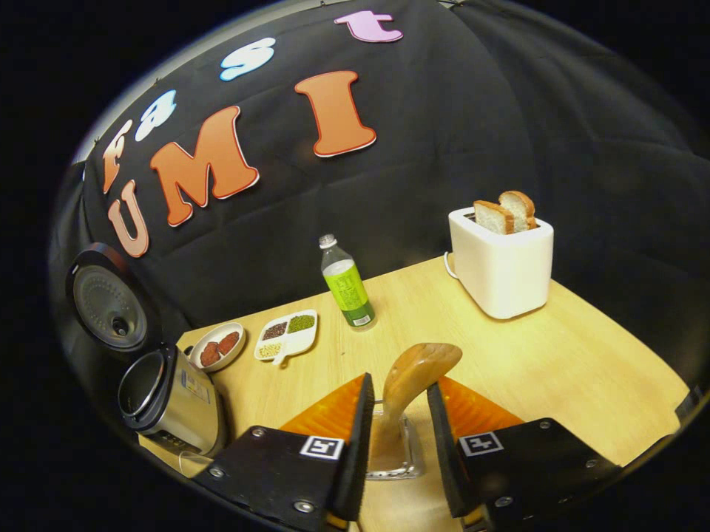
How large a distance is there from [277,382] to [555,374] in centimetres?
45.4

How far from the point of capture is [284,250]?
2.139ft

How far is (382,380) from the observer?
0.32m

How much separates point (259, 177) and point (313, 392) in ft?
1.90

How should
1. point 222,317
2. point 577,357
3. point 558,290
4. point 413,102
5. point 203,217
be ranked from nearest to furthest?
point 577,357 < point 558,290 < point 413,102 < point 203,217 < point 222,317

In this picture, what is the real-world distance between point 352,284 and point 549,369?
1.184ft

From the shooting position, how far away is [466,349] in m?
0.31

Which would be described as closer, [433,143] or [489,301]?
[489,301]

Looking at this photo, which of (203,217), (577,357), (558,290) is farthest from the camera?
(203,217)

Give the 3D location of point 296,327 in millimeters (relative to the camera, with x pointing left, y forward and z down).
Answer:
(142, 529, 162)

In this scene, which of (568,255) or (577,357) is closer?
(577,357)

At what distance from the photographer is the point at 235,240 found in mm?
633

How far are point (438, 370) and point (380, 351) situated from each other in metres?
0.28

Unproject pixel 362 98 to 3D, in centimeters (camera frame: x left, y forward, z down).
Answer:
(0.6, 47.7, -50.1)

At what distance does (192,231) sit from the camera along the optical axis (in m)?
0.61

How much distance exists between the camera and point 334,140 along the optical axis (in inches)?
20.86

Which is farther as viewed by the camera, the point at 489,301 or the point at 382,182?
the point at 382,182

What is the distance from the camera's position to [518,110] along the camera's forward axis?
0.45 m

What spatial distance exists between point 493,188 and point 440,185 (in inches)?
6.87

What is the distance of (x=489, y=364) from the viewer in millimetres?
265

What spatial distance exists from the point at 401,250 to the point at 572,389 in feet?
1.86

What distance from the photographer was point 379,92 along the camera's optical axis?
469 mm

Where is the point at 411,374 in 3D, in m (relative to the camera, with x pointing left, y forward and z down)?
(-0.031, 0.121, 0.071)
